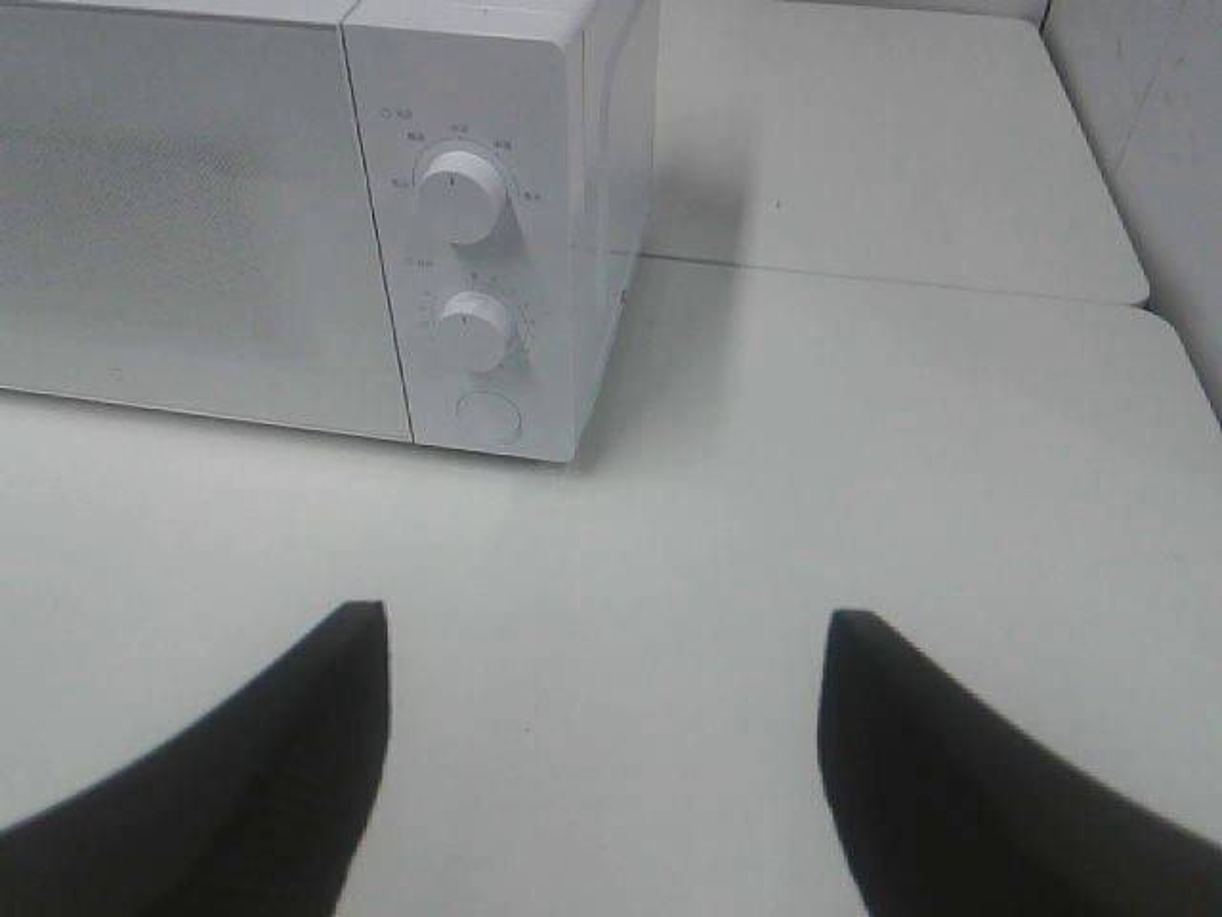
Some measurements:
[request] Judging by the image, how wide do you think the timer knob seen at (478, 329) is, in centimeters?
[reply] 2.5 centimeters
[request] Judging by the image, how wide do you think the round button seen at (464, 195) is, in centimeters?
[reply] 2.3 centimeters
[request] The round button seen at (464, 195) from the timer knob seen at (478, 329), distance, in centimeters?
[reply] 4.6 centimeters
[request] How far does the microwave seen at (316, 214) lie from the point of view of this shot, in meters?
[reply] 0.285 meters
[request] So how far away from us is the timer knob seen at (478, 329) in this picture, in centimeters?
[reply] 29.6 centimeters
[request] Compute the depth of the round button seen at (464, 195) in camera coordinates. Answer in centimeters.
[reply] 26.5 centimeters
